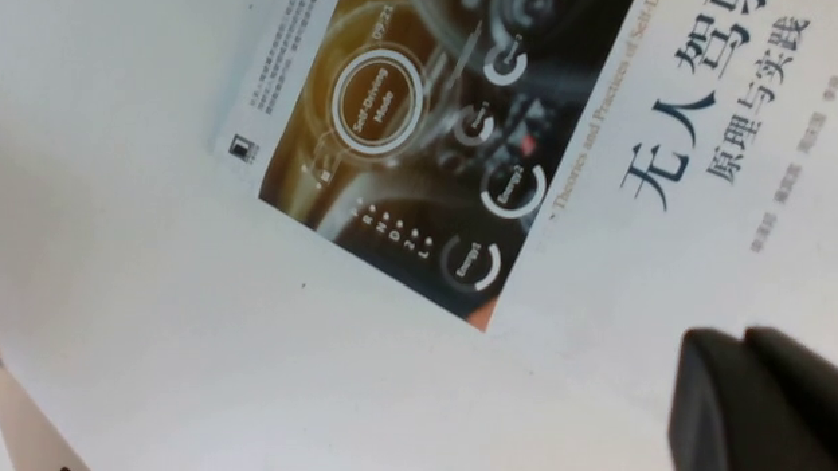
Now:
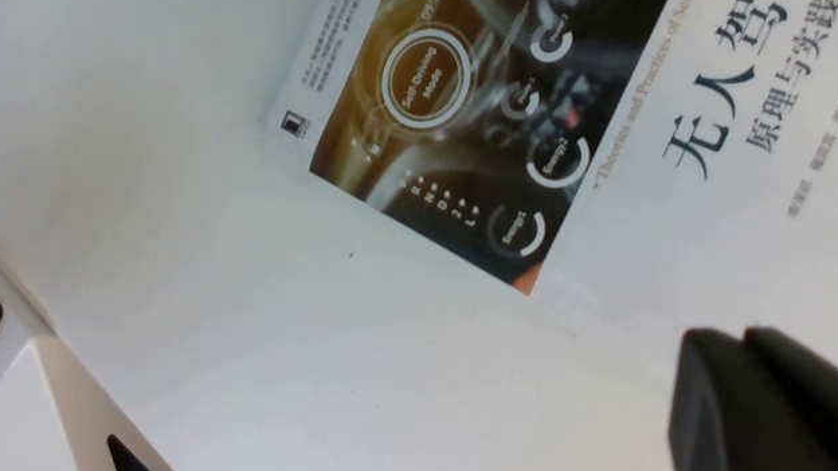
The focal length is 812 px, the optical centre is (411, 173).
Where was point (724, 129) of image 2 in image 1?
[684, 158]
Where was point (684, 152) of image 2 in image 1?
[642, 182]
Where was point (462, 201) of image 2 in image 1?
[415, 232]
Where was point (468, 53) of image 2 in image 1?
[420, 74]
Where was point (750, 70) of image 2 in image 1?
[710, 95]
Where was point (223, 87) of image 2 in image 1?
[171, 108]
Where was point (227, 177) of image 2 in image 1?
[175, 203]
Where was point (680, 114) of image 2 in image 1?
[638, 142]
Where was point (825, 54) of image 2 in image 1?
[789, 79]
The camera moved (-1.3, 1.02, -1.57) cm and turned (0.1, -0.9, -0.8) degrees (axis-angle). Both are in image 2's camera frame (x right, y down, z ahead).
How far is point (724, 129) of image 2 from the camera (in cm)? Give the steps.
Match in image 1: (684, 158)
Lens distortion: small
With the camera's turn undone = (684, 158) rotated by (-0.1, 0.9, 0.8) degrees = (698, 163)
Shift in y = 163 - 129 = 34 px
Pixels from centre = 163 - 173 = -10 px
Depth = (focal length · move down - pixels from centre · move ahead) / shift = (812 · 1.02 - (-10) · (-1.57)) / 34 = (828.24 - 15.7) / 34 = 812.54 / 34 = 23.9 cm
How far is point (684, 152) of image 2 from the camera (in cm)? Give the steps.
Match in image 1: (642, 182)
Lens distortion: small
With the camera's turn undone = (642, 182) rotated by (-0.1, 0.9, 0.8) degrees = (656, 187)
Shift in y = 187 - 152 = 35 px
Pixels from centre = 187 - 173 = 14 px
Depth = (focal length · move down - pixels from centre · move ahead) / shift = (812 · 1.02 - 14 · (-1.57)) / 35 = (828.24 - (-21.98)) / 35 = 850.22 / 35 = 24.3 cm
